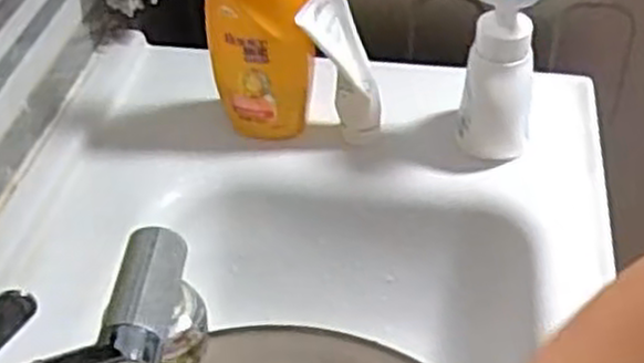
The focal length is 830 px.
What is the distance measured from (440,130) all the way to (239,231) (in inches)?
8.58

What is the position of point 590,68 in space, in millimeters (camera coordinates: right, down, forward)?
(309, -130, 943)

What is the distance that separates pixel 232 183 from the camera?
770mm

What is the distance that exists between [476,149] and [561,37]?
23.1 centimetres

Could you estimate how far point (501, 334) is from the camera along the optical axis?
0.748 meters

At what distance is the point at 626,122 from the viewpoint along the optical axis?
3.392 ft

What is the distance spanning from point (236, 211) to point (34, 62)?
8.76 inches

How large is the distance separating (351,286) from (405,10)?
329 millimetres

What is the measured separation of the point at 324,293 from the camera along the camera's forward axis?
78.5cm

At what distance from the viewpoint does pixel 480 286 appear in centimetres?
75.6

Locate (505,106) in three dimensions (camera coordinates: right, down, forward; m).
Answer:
(0.160, -0.065, 0.717)

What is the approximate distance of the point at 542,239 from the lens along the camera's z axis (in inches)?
29.04

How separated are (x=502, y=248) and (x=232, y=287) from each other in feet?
0.824

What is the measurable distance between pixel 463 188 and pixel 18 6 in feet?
1.363

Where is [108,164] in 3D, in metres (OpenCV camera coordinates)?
(-0.197, -0.016, 0.774)

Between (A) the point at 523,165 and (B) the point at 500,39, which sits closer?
(B) the point at 500,39

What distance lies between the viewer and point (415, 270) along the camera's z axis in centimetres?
77.0

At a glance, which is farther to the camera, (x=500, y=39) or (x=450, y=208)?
(x=450, y=208)

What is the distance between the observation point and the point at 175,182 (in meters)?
0.766

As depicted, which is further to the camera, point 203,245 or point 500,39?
point 203,245

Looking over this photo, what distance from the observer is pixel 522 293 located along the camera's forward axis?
742 millimetres
